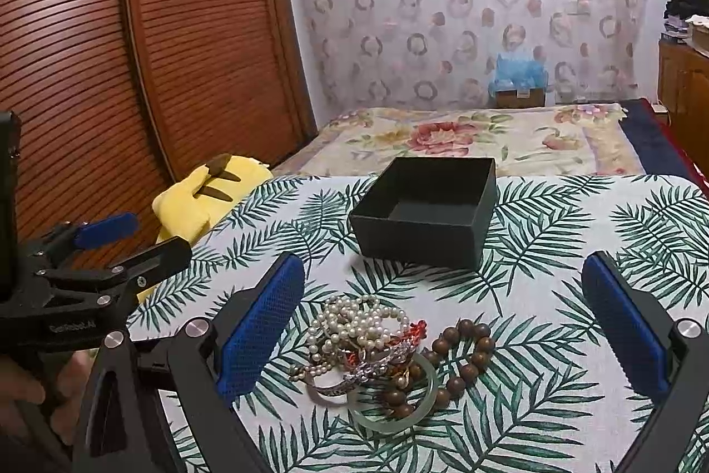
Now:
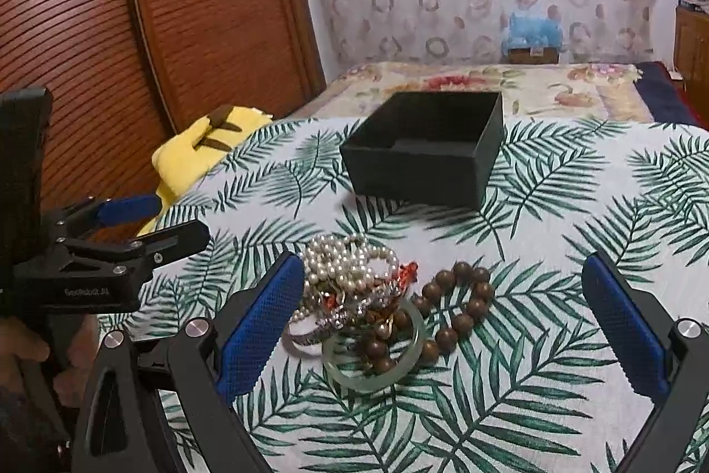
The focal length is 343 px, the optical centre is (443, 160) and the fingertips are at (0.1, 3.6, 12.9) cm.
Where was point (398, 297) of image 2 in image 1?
[413, 353]
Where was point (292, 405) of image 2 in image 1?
[322, 448]
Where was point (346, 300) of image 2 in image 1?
[367, 356]
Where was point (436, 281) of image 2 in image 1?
[444, 337]
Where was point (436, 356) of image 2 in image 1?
[447, 401]
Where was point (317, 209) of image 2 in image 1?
[328, 270]
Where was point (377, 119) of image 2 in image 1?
[380, 186]
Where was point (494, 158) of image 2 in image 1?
[488, 220]
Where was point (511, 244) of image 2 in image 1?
[507, 301]
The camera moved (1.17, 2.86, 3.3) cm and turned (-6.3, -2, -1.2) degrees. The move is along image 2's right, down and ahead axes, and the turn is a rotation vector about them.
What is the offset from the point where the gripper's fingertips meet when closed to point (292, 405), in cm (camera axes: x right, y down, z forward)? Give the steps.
Match in image 1: (322, 448)
Lens distortion: large, but it mostly cancels out here
Without the rotation = (322, 448) rotated by (6.3, 2, 1.2) degrees = (339, 384)
Shift in x = 339 − 292 = 47 px
Pixels from centre = 339 − 443 = -104 px
Depth = (focal length × move right − pixels from centre × move ahead) ÷ shift = (343 × 1.17 − (-104) × 3.3) ÷ 47 = (401.31 − (-343.2)) ÷ 47 = 744.51 ÷ 47 = 15.8 cm
Right of the camera ≈ -9.4 cm
Down from the camera ≈ 15.3 cm
From the fingertips = (right, down, depth) − fingertips = (-9.4, 15.3, 15.8) − (0.1, 3.6, 12.9) = (-9.5, 11.7, 2.9) cm
Between the fingers? no
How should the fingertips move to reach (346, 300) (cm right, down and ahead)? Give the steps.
Match in image 1: (367, 356)
Lens distortion: too large to triangulate
Depth ≈ 20.2 cm
Right of the camera ≈ -6.2 cm
Down from the camera ≈ 9.0 cm
From the fingertips = (right, down, depth) − fingertips = (-6.2, 9.0, 20.2) − (0.1, 3.6, 12.9) = (-6.3, 5.4, 7.3) cm
Between the fingers? no
